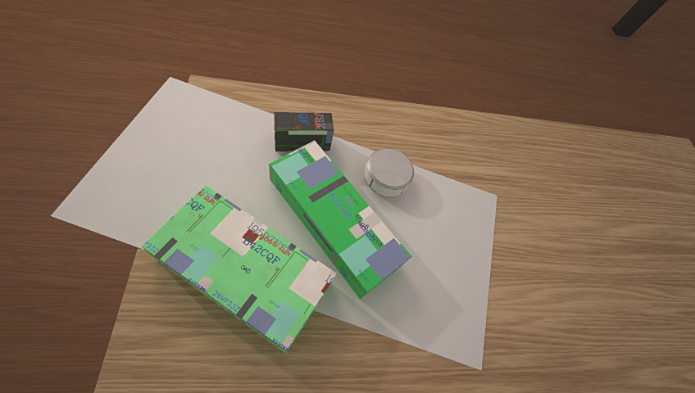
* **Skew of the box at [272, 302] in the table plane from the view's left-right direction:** 32°
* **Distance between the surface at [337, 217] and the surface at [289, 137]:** 16.8 cm
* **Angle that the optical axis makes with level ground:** 61°
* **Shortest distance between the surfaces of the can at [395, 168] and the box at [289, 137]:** 7.2 cm
